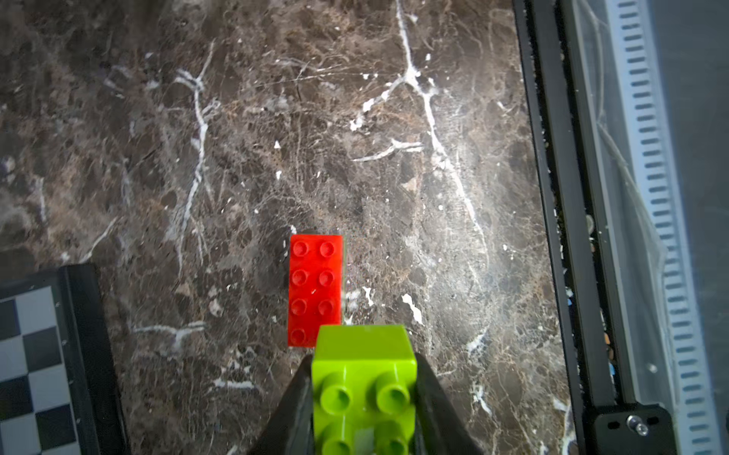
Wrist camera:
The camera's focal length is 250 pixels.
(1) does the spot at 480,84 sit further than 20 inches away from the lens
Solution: No
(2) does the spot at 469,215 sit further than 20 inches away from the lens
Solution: No
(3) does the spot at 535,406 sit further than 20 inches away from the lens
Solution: No
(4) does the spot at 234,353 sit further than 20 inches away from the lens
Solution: No
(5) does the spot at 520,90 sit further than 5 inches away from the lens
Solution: Yes
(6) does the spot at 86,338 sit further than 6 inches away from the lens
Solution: Yes
